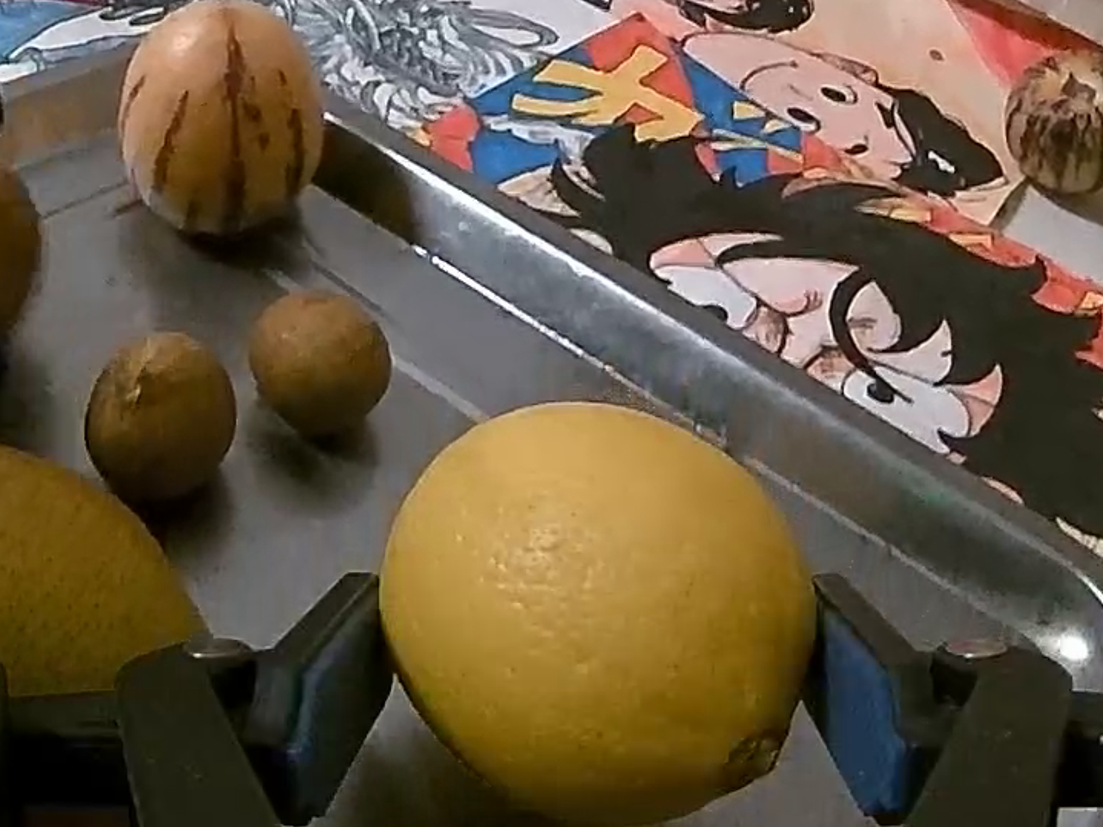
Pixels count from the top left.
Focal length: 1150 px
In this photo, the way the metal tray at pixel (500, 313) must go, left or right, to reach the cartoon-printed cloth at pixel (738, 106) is right.
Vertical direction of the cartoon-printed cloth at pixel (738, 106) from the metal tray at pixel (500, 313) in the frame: up
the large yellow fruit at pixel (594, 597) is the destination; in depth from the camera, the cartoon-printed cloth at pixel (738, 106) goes closer
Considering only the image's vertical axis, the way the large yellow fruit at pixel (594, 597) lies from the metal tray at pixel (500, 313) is down.
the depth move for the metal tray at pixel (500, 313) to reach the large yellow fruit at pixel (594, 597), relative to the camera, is closer
